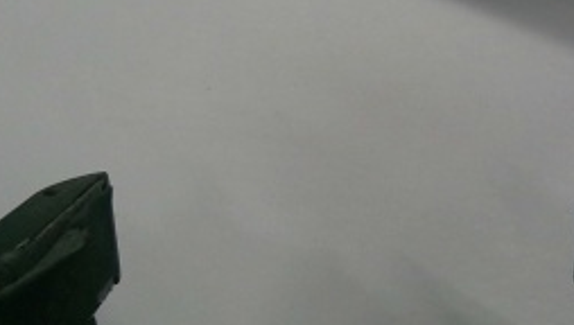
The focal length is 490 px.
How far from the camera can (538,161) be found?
0.483 ft

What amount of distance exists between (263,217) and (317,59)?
6.7 cm

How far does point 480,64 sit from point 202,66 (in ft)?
0.333

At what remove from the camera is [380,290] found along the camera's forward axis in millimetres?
131

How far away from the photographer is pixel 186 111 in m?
0.175

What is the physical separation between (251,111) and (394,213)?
0.201 ft

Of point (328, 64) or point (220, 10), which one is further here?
point (220, 10)

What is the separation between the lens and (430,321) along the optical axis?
0.408ft

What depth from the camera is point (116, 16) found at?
20.9 centimetres

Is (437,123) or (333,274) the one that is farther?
(437,123)

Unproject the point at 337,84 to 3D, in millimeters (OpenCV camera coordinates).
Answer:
(18, -28, 174)

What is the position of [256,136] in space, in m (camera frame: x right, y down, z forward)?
(-0.010, -0.009, 0.165)

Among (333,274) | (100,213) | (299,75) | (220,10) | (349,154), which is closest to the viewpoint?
(100,213)

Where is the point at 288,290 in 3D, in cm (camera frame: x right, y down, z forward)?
(0.0, 3.5, 13.4)

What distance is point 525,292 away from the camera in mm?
126

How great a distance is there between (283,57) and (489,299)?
0.109 metres

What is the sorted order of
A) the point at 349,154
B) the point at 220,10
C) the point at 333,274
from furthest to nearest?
the point at 220,10
the point at 349,154
the point at 333,274

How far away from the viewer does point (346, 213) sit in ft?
0.475

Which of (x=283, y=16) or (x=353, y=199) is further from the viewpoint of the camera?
(x=283, y=16)

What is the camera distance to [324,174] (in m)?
0.153

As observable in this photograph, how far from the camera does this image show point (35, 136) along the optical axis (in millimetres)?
176

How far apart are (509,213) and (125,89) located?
139 mm

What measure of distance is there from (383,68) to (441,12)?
38mm
